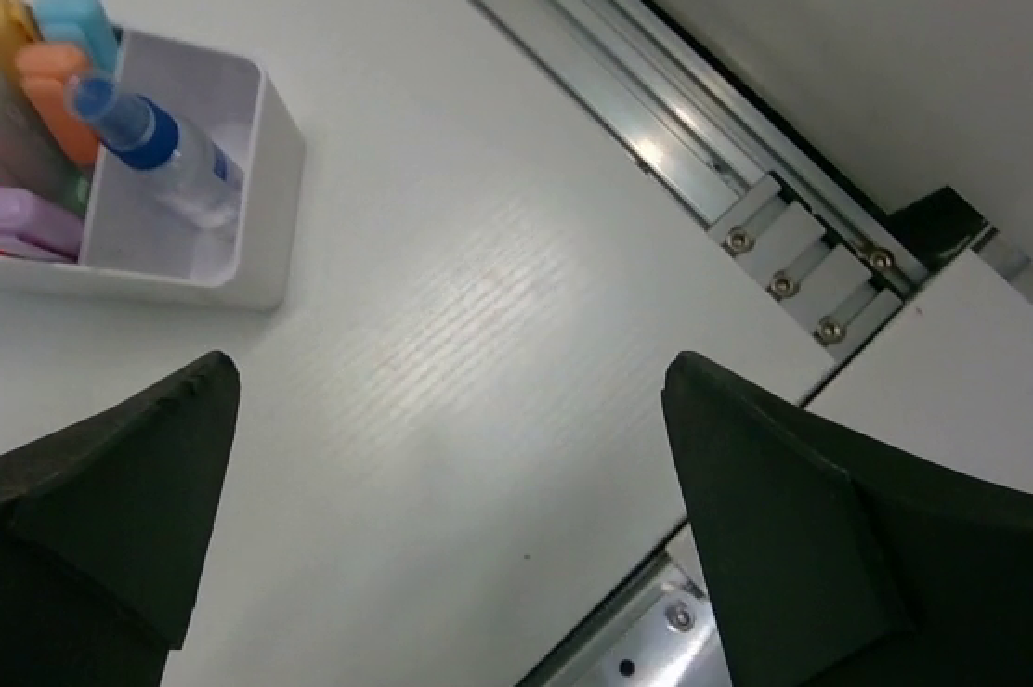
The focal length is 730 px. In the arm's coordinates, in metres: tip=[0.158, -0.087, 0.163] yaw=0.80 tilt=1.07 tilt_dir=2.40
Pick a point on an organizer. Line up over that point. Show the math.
Organizer: pixel (142, 253)
Spot straight below the gripper: (471, 396)
Offset right in the picture ~ -0.129 m
Offset up in the picture ~ 0.055 m
Picture right, in the arm's axes = (cos(yaw), sin(yaw)) = (cos(0.80), sin(0.80)) = (0.697, 0.717)
Picture up, in the arm's axes = (-sin(yaw), cos(yaw)) = (-0.717, 0.697)
Move = offset right * picture right + offset up * picture up = -0.129 * (0.697, 0.717) + 0.055 * (-0.717, 0.697) = (-0.129, -0.054) m
Goal = tip + move = (0.158, -0.087) + (-0.129, -0.054) = (0.029, -0.141) m
Length of the move = sqrt((-0.129)**2 + (-0.054)**2) = 0.140 m
Lined up before the move (within 0.02 m)? 0.140 >= 0.02, so no
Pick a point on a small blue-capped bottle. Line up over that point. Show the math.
Small blue-capped bottle: pixel (192, 175)
Spot straight below the gripper: (471, 396)
Offset right in the picture ~ -0.099 m
Offset up in the picture ~ 0.077 m
Picture right, in the arm's axes = (cos(yaw), sin(yaw)) = (cos(0.80), sin(0.80)) = (0.697, 0.717)
Picture up, in the arm's axes = (-sin(yaw), cos(yaw)) = (-0.717, 0.697)
Move = offset right * picture right + offset up * picture up = -0.099 * (0.697, 0.717) + 0.077 * (-0.717, 0.697) = (-0.124, -0.017) m
Goal = tip + move = (0.158, -0.087) + (-0.124, -0.017) = (0.034, -0.104) m
Length of the move = sqrt((-0.124)**2 + (-0.017)**2) = 0.125 m
Lined up before the move (within 0.02 m)? 0.125 >= 0.02, so no
